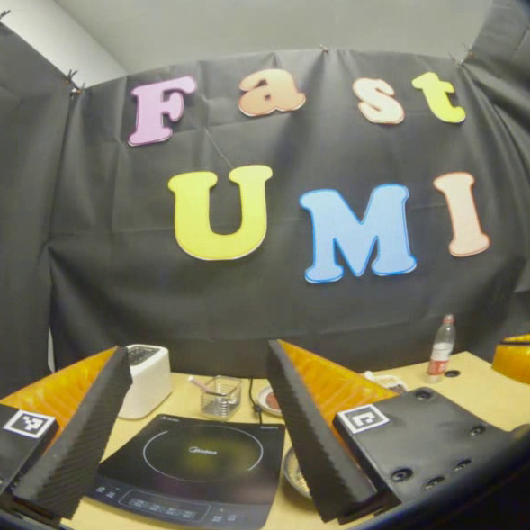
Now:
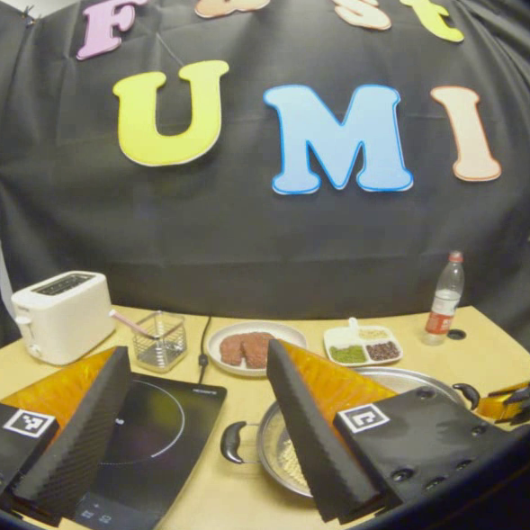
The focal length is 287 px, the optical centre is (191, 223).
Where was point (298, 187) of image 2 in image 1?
[325, 276]
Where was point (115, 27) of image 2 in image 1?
[165, 116]
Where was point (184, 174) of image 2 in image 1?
[233, 265]
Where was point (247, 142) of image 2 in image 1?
[285, 239]
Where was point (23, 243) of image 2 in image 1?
[74, 316]
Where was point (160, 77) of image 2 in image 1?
[212, 178]
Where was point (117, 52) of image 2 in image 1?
[168, 143]
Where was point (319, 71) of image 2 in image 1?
[345, 173]
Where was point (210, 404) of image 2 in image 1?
[277, 440]
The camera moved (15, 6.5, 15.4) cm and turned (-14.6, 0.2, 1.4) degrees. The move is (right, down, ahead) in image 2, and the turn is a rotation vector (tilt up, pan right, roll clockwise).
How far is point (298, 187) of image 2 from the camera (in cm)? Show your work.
In image 1: (325, 276)
Lens distortion: too large to triangulate
Depth by eye ≈ 67.1 cm
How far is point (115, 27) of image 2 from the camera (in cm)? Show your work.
In image 1: (165, 116)
Lens distortion: too large to triangulate
Depth by eye ≈ 80.1 cm
